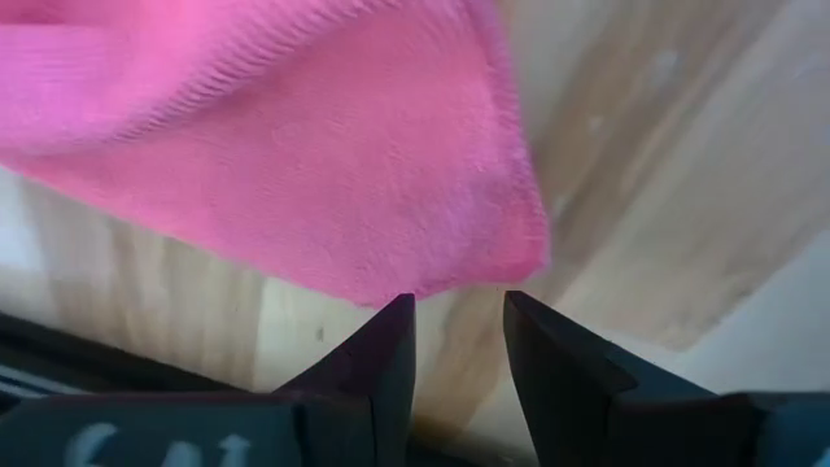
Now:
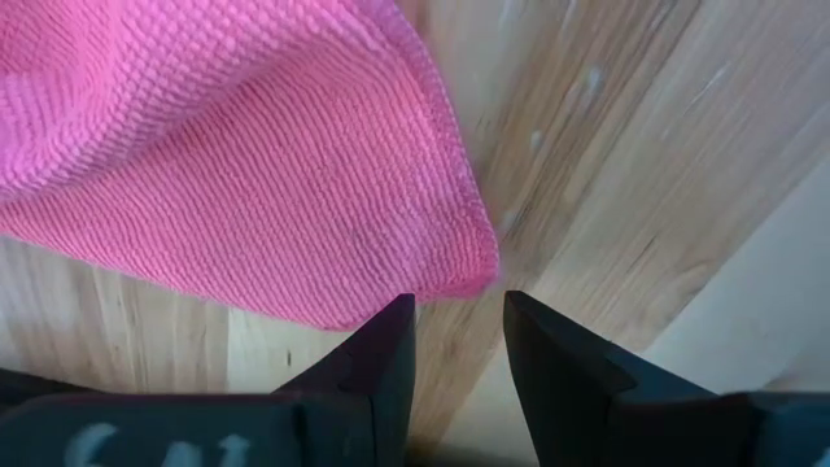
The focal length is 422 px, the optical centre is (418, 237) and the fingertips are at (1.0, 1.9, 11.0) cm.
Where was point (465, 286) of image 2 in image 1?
[509, 270]
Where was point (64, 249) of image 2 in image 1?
[109, 209]
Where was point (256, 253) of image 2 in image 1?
[298, 224]
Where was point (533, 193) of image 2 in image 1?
[589, 180]
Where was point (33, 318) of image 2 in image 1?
[74, 277]
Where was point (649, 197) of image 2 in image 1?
[710, 191]
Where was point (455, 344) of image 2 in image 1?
[489, 331]
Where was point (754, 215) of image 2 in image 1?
[820, 219]
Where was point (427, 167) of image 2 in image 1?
[483, 146]
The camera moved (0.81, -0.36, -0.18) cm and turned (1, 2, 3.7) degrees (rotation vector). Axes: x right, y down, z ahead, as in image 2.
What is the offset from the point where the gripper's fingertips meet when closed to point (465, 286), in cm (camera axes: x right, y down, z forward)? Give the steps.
Match in image 1: (509, 270)
Lens distortion: small
Without the rotation = (509, 270) rotated by (-1, -2, -3.7) degrees = (496, 272)
Shift in x = 496 - 465 = 31 px
Pixels from centre = 496 - 418 = 78 px
Depth = (focal length · move right - pixels from centre · move ahead) / shift = (422 · 0.81 - 78 · (-0.18)) / 31 = (341.82 - (-14.04)) / 31 = 355.86 / 31 = 11.5 cm
Right of the camera = (x - centre x) · depth / focal length = (465 - 418) · 11.5 / 422 = 1.3 cm
Down from the camera = (y - centre y) · depth / focal length = (286 - 237) · 11.5 / 422 = 1.3 cm
Offset = (right, down, depth) - fingertips = (1.3, 1.3, 11.5) - (1.0, 1.9, 11.0) = (0.3, -0.6, 0.5) cm
If I closed now, would that point be between the fingertips? maybe
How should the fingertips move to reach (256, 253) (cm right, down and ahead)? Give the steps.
Match in image 1: (298, 224)
Lens distortion: small
Without the rotation = (298, 224) rotated by (-1, -2, -3.7) degrees = (282, 240)
Shift in x = 282 - 256 = 26 px
Pixels from centre = 282 - 418 = -136 px
Depth = (focal length · move right - pixels from centre · move ahead) / shift = (422 · 0.81 - (-136) · (-0.18)) / 26 = (341.82 - 24.48) / 26 = 317.34 / 26 = 12.2 cm
Right of the camera = (x - centre x) · depth / focal length = (256 - 418) · 12.2 / 422 = -4.7 cm
Down from the camera = (y - centre y) · depth / focal length = (253 - 237) · 12.2 / 422 = 0.5 cm
Offset = (right, down, depth) - fingertips = (-4.7, 0.5, 12.2) - (1.0, 1.9, 11.0) = (-5.7, -1.4, 1.2) cm
If I closed now, would that point be between the fingertips? no
